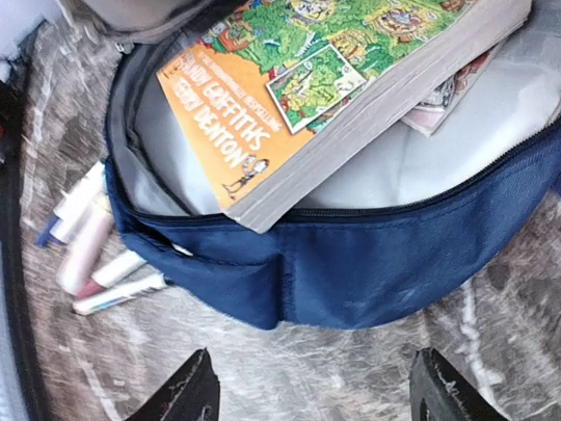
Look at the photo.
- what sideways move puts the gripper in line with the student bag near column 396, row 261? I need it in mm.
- 39 mm right
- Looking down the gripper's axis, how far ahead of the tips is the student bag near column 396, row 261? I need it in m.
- 0.073 m
